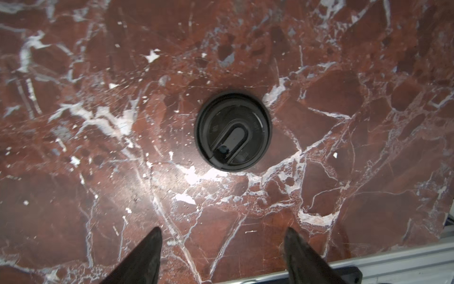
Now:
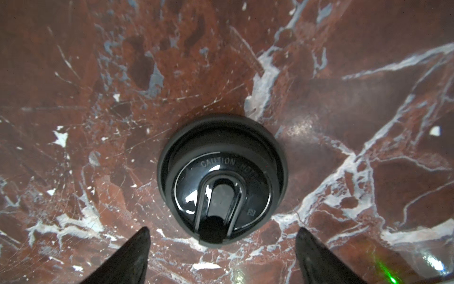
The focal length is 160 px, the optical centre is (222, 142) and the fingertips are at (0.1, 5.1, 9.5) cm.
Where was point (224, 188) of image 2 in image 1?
[240, 131]
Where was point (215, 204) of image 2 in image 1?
[231, 138]
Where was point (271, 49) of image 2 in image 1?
[286, 77]
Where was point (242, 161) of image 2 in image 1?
[255, 120]
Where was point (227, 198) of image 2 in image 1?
[239, 138]
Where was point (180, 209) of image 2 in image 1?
[208, 133]
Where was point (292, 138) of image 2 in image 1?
[277, 127]
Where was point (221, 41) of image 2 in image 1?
[268, 61]
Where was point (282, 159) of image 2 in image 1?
[270, 135]
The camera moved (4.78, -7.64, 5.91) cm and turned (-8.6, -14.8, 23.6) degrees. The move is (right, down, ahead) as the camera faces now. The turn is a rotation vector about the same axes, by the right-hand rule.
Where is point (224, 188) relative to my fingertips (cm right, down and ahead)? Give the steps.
In image 1: (240, 131)
Lens distortion: small
With the camera's turn undone = (240, 131) rotated by (8.6, 14.8, -23.6) degrees = (272, 90)
Disparity in y = 90 - 188 = -98 px
Pixels from centre = 90 - 142 = -52 px
Depth = (focal length * move down - pixels from centre * move ahead) / disparity = (160 * (-7.64) - (-52) * 5.91) / (-98) = (-1222.4 - (-307.32)) / (-98) = -915.08 / (-98) = 9.3 cm
Right of the camera: about 0.2 cm
Down from the camera: about 2.5 cm
From the fingertips = (right, down, depth) - fingertips = (0.2, 2.5, 9.3) - (0.1, 5.1, 9.5) = (0.1, -2.6, -0.2) cm
Between the fingers? no
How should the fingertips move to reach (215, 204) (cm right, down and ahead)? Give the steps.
In image 1: (231, 138)
Lens distortion: small
With the camera's turn undone = (231, 138) rotated by (8.6, 14.8, -23.6) degrees = (266, 101)
Disparity in y = 101 - 204 = -103 px
Pixels from centre = 101 - 142 = -41 px
Depth = (focal length * move down - pixels from centre * move ahead) / disparity = (160 * (-7.64) - (-41) * 5.91) / (-103) = (-1222.4 - (-242.31)) / (-103) = -980.09 / (-103) = 9.5 cm
Right of the camera: about -0.4 cm
Down from the camera: about 3.4 cm
From the fingertips = (right, down, depth) - fingertips = (-0.4, 3.4, 9.5) - (0.1, 5.1, 9.5) = (-0.5, -1.7, 0.0) cm
Between the fingers? maybe
